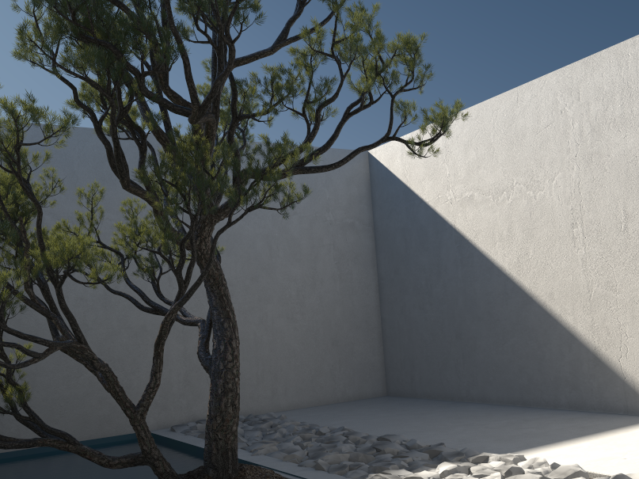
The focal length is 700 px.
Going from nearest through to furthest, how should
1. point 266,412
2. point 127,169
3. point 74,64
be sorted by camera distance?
point 74,64, point 127,169, point 266,412

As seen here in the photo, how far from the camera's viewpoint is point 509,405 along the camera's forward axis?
6086mm

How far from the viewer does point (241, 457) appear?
461cm

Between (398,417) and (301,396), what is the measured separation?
4.93 ft

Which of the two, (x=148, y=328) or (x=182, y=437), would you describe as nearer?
(x=182, y=437)

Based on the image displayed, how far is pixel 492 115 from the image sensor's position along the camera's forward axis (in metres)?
6.34

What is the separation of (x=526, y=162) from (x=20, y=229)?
13.9 ft

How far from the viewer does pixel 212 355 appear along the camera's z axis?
361 cm

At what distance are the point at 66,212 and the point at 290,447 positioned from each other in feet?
9.88

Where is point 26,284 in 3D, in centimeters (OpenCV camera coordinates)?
(-133, 21, 320)

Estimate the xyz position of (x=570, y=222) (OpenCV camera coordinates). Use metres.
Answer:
(2.01, -0.14, 5.59)

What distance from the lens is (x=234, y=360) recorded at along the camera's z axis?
11.7 feet

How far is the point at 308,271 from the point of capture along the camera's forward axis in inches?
290

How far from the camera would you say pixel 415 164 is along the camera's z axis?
727cm

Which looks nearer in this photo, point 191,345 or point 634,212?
point 634,212

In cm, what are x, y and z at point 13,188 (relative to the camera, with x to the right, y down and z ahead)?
(-159, -26, 371)

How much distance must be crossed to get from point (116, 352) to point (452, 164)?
11.8ft

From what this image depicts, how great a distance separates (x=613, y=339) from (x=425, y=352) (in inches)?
87.7

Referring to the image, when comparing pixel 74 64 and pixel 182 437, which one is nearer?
pixel 74 64

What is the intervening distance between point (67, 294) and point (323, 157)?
3048 millimetres

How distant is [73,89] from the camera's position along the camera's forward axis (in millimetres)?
3228

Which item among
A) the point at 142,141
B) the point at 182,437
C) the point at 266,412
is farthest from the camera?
the point at 266,412

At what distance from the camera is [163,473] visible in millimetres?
3358
